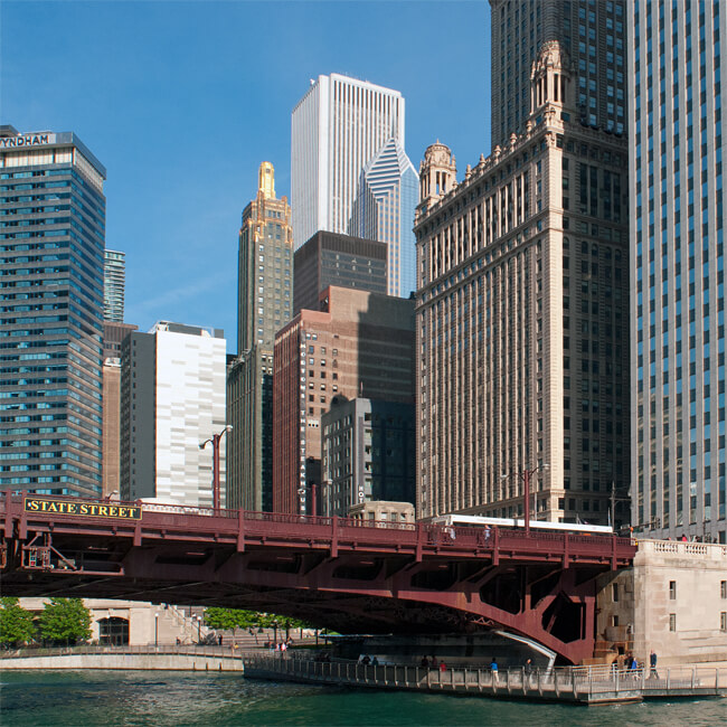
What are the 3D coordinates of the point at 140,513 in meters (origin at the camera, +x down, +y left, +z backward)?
(8.57, 12.71, -67.44)

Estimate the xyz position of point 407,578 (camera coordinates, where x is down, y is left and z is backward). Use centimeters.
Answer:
(1442, -296, -7925)

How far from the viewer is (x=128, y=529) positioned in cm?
6800

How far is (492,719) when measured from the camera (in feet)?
228

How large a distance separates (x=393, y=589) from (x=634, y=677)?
680 inches

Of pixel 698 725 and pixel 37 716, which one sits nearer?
pixel 698 725

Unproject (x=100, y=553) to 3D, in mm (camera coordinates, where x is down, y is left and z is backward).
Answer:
(11723, 16288, -73188)

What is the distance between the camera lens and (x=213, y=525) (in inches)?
2751

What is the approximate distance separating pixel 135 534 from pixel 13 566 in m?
7.51

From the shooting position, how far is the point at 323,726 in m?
69.1

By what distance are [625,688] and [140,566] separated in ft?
106

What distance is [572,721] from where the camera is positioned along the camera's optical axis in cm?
6788

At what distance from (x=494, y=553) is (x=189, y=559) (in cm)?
2020

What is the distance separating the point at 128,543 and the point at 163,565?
3963mm

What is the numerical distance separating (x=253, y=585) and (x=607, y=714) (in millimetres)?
24514

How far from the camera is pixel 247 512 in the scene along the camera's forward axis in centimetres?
7294

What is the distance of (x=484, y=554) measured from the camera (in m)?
78.3

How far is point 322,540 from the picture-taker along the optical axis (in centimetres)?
7300

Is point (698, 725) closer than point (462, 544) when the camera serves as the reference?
Yes

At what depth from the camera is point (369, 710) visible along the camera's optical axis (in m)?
76.6
